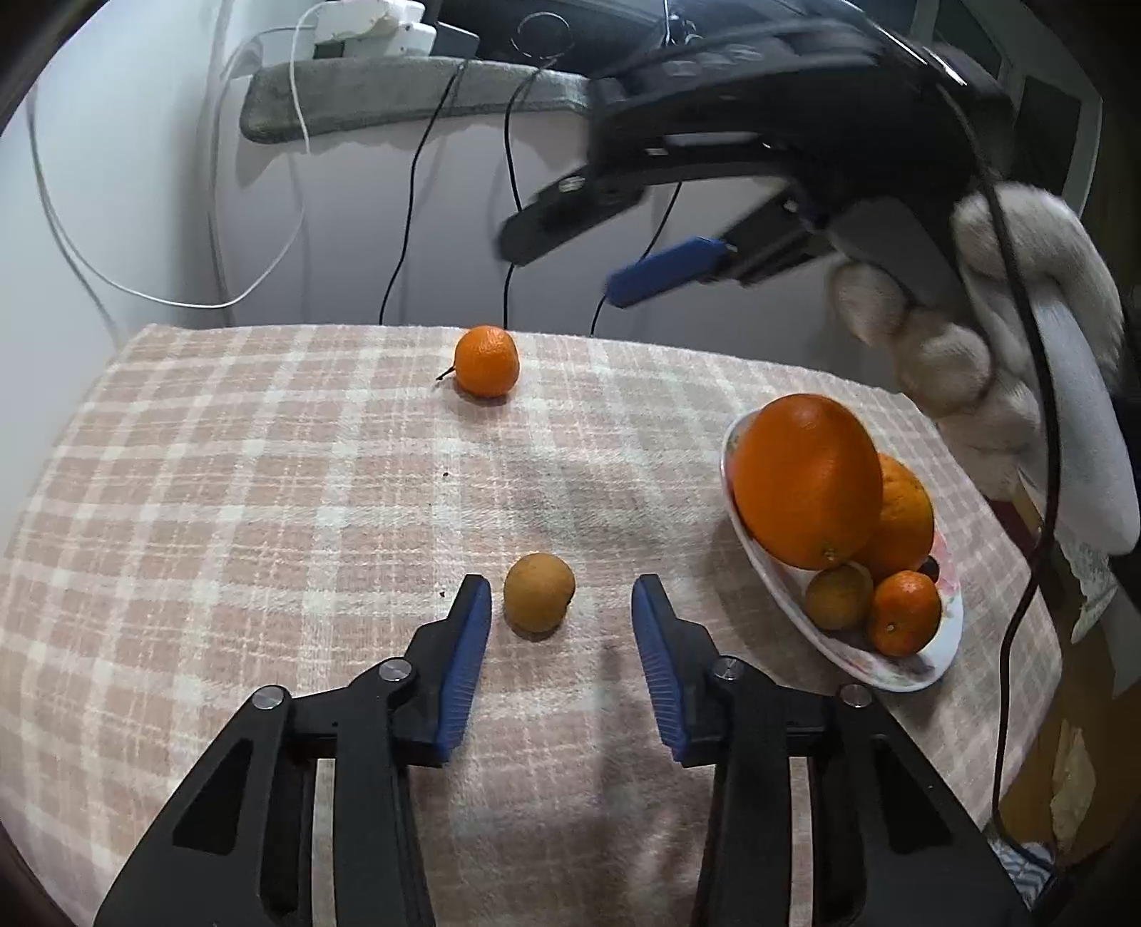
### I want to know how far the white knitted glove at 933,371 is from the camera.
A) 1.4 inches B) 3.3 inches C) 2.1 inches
B) 3.3 inches

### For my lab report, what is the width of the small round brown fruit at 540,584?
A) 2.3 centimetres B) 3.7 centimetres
A) 2.3 centimetres

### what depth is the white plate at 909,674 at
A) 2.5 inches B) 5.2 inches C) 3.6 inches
B) 5.2 inches

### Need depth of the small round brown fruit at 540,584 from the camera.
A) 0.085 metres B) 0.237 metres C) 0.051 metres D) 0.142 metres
D) 0.142 metres

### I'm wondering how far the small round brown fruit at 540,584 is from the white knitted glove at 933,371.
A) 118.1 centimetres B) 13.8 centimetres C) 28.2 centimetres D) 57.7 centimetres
B) 13.8 centimetres

